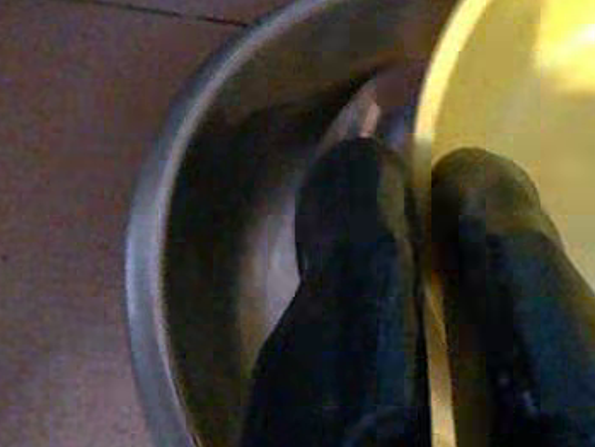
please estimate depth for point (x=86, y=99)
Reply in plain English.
Approximately 17.5 centimetres.
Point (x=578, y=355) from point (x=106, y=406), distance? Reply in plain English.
About 10.3 centimetres apart.
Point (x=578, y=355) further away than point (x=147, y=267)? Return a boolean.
false
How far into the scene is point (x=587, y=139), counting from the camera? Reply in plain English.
Maybe 12.8 centimetres.
